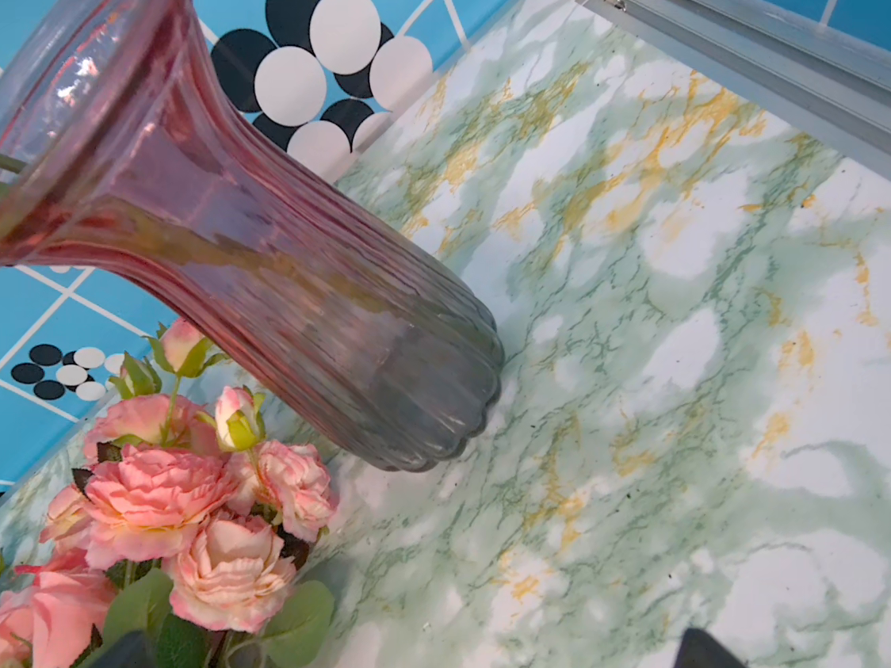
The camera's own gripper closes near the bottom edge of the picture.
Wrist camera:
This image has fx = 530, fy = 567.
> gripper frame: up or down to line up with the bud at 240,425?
down
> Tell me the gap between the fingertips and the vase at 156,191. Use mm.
119 mm
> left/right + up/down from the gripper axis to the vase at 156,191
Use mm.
left: 65 mm / up: 62 mm
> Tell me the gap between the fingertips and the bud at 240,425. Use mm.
199 mm
